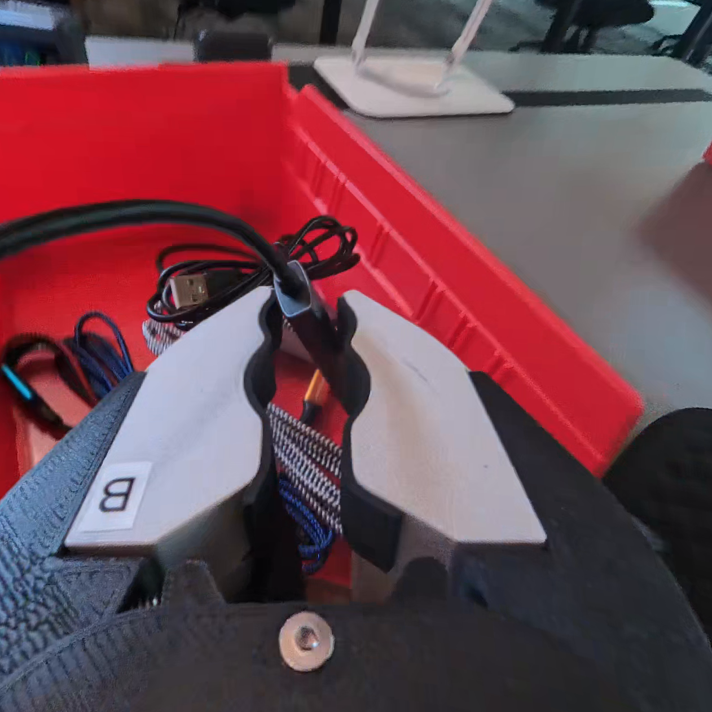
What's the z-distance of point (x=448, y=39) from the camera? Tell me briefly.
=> The camera is 3099mm from point (x=448, y=39).
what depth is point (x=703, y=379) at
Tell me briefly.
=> Maybe 330mm.
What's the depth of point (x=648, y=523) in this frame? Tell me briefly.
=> That's 229mm.
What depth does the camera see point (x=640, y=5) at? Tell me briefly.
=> Close to 2531mm.
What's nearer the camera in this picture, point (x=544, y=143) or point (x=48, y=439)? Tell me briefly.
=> Point (x=48, y=439) is closer.
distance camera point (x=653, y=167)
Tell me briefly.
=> 541mm from the camera.
